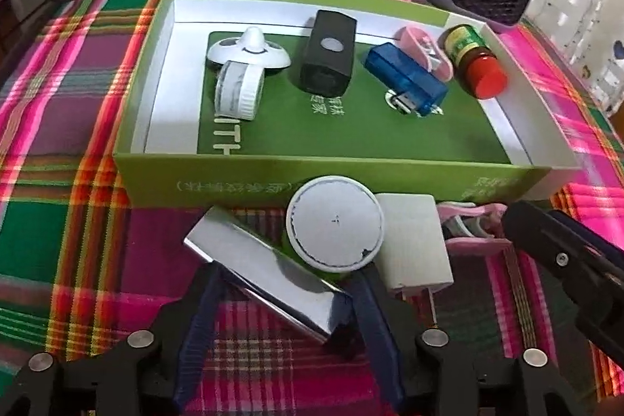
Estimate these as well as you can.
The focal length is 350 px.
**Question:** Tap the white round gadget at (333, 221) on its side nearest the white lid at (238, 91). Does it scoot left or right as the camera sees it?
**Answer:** Right.

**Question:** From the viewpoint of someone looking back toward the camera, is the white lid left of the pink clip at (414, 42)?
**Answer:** No.

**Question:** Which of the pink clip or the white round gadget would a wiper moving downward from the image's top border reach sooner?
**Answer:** The pink clip.

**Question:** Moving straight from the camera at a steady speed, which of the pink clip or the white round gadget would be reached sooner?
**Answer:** The white round gadget.

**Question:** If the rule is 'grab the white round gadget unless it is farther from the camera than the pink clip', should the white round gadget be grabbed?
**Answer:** Yes.

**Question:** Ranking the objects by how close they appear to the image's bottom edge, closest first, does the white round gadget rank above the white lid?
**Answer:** Yes.

